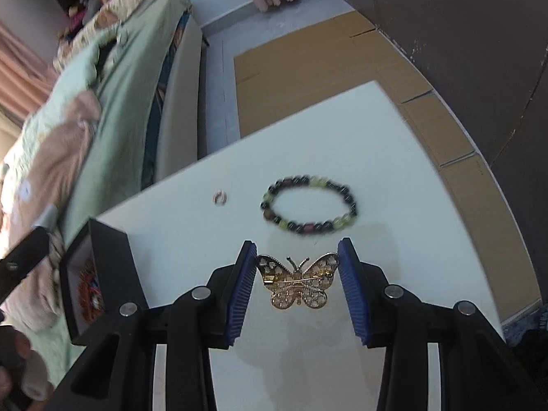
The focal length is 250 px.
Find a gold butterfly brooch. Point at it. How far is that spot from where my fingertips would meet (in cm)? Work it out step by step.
Where the fingertips would meet: at (298, 249), depth ≈ 12.9 cm
Gold butterfly brooch: at (298, 283), depth ≈ 11.6 cm
Forward = object depth − fingertip depth = 11.6 − 12.9 = -1.3 cm
Right of the fingertips ≈ 0.0 cm
Down from the fingertips ≈ 1.4 cm
Straight-line distance = √(forward² + right² + down²) = √((-1.3)² + 0.0² + 1.4²) = 1.9 cm
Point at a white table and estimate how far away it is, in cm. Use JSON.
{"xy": [399, 162], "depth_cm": 18.6}
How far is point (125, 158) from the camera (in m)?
0.447
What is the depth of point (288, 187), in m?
0.212
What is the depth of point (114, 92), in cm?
51.1
